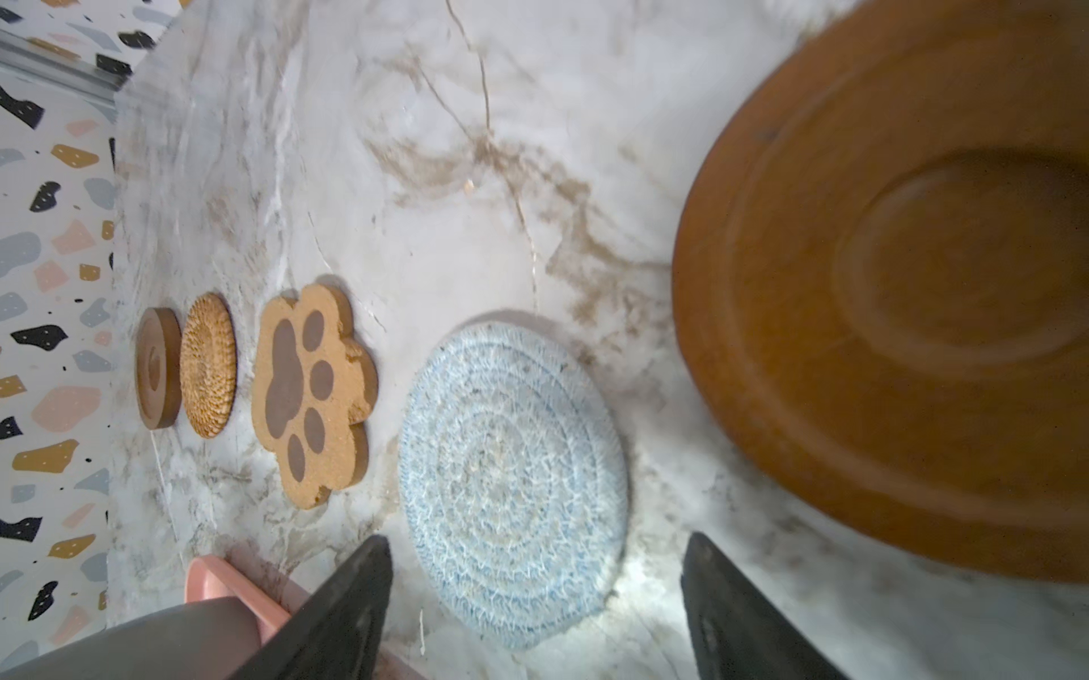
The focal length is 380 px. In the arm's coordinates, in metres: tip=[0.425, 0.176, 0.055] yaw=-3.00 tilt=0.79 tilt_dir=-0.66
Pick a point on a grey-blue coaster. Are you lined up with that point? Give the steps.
Grey-blue coaster: at (512, 471)
Where the gripper would land, going straight down: (584, 517)
Error right in the picture ≈ -0.028 m
Error up in the picture ≈ 0.009 m
Picture right, in the arm's axes = (cos(yaw), sin(yaw)) = (cos(-3.00), sin(-3.00)) = (-0.990, -0.141)
Picture up, in the arm's axes = (-sin(yaw), cos(yaw)) = (0.141, -0.990)
Move = error right × picture right + error up × picture up = -0.028 × (-0.990, -0.141) + 0.009 × (0.141, -0.990) = (0.029, -0.005) m
Goal = tip + move = (0.425, 0.176) + (0.029, -0.005) = (0.454, 0.171) m
Length of the move = √(0.029² + (-0.005)²) = 0.029 m
Lined up (within 0.02 m)? 0.029 ≥ 0.02, so no
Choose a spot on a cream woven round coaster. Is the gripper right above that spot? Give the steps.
Cream woven round coaster: at (210, 369)
Where the gripper would land, going straight down: (584, 517)
Error right in the picture ≈ -0.317 m
Error up in the picture ≈ 0.042 m
Picture right, in the arm's axes = (cos(yaw), sin(yaw)) = (cos(-3.00), sin(-3.00)) = (-0.990, -0.141)
Picture up, in the arm's axes = (-sin(yaw), cos(yaw)) = (0.141, -0.990)
Move = error right × picture right + error up × picture up = -0.317 × (-0.990, -0.141) + 0.042 × (0.141, -0.990) = (0.320, 0.003) m
Goal = tip + move = (0.425, 0.176) + (0.320, 0.003) = (0.745, 0.179) m
Length of the move = √(0.320² + 0.003²) = 0.320 m
Lined up (within 0.02 m)? 0.320 ≥ 0.02, so no
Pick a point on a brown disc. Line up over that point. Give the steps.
Brown disc: at (156, 331)
Where the gripper would land, going straight down: (584, 517)
Error right in the picture ≈ -0.436 m
Error up in the picture ≈ 0.075 m
Picture right, in the arm's axes = (cos(yaw), sin(yaw)) = (cos(-3.00), sin(-3.00)) = (-0.990, -0.141)
Picture up, in the arm's axes = (-sin(yaw), cos(yaw)) = (0.141, -0.990)
Move = error right × picture right + error up × picture up = -0.436 × (-0.990, -0.141) + 0.075 × (0.141, -0.990) = (0.442, -0.013) m
Goal = tip + move = (0.425, 0.176) + (0.442, -0.013) = (0.867, 0.163) m
Length of the move = √(0.442² + (-0.013)²) = 0.442 m
Lined up before moving (within 0.02 m)? 0.442 ≥ 0.02, so no
